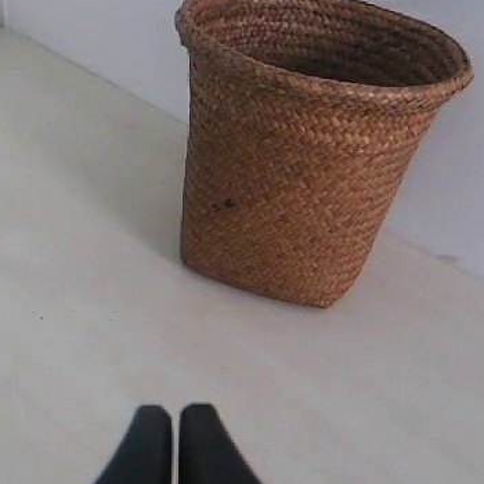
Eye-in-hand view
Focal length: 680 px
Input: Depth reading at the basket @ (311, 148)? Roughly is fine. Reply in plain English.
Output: The basket lies at roughly 54 centimeters from the camera.
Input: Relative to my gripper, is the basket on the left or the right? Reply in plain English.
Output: The side of the gripper that the basket is on is the right.
